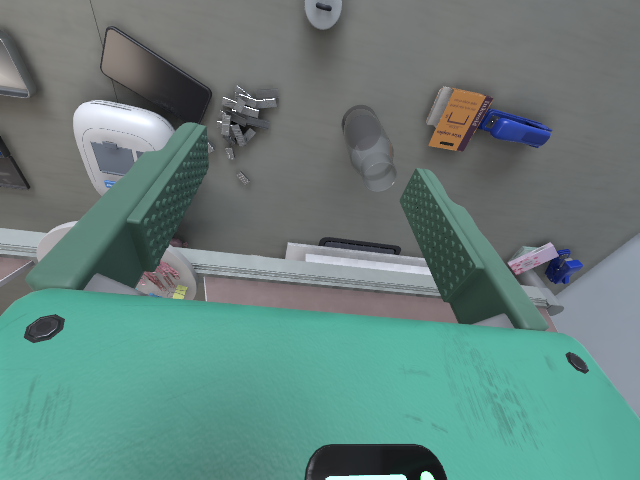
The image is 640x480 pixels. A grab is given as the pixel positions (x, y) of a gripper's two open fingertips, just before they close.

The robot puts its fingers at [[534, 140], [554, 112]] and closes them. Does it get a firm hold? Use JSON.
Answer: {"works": false, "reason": "finger_hits_object"}

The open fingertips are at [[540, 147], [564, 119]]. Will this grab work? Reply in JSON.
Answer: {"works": false, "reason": "misses"}

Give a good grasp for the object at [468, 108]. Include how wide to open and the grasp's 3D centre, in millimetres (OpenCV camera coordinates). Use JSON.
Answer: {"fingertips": [[488, 139], [507, 108]], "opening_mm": 52, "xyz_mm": [309, -201, 473]}

